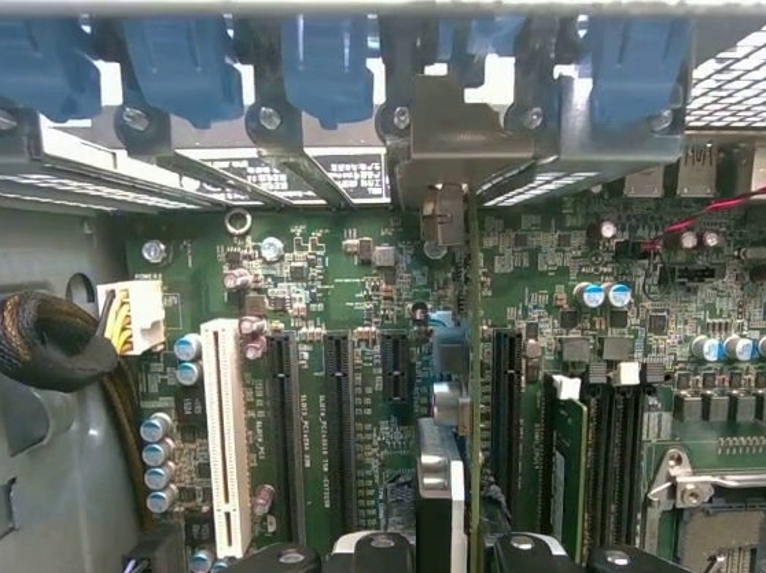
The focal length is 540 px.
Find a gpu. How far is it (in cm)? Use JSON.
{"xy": [439, 527], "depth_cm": 13.3}
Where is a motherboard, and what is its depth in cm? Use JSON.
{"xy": [637, 339], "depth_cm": 20.2}
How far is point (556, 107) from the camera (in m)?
0.09
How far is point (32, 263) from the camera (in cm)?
15.3
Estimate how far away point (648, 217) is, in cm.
19.4
